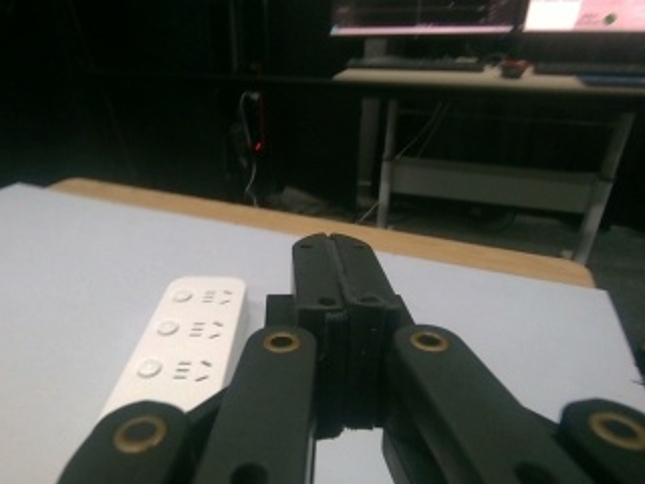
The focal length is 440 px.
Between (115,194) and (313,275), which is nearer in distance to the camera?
(313,275)

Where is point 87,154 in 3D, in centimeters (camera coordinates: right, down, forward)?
(-87.0, -32.5, 154.1)

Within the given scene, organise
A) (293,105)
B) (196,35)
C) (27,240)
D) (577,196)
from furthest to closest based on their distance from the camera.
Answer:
(293,105) → (577,196) → (196,35) → (27,240)

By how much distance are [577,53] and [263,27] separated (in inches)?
54.34

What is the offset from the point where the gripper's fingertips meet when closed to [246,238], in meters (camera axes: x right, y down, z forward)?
(-0.090, -0.010, 0.411)

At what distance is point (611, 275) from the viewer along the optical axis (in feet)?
6.27

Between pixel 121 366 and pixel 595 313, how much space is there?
0.41 m

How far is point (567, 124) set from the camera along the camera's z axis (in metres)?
1.95

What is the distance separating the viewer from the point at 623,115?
1.57 meters

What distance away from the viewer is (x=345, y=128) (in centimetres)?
220.3

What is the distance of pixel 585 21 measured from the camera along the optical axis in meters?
1.50

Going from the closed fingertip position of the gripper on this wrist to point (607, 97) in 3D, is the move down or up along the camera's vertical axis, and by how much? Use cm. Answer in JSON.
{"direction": "up", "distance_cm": 34.6}

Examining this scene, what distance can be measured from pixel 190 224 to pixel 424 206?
1.89 meters

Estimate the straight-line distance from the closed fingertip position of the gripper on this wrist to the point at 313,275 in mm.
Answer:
23

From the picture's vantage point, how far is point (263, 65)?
225.9 centimetres

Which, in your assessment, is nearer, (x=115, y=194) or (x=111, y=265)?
(x=111, y=265)

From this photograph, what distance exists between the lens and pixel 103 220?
0.56m

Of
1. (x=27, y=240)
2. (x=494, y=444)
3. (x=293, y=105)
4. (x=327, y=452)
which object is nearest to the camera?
(x=494, y=444)

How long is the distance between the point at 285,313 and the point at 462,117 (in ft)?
7.13

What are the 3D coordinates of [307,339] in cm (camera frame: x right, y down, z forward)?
(-0.3, 1.6, 7.2)

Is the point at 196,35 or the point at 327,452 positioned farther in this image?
the point at 196,35

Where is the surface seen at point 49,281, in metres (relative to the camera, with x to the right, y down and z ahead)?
(-0.277, 0.040, 0.418)

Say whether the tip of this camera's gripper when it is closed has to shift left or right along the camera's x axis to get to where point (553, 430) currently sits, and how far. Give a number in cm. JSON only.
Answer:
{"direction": "right", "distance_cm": 3.3}

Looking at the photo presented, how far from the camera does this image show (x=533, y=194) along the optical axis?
187.3cm

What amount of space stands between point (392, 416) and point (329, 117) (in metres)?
2.25

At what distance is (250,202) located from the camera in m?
2.34

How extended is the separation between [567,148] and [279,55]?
1.40 m
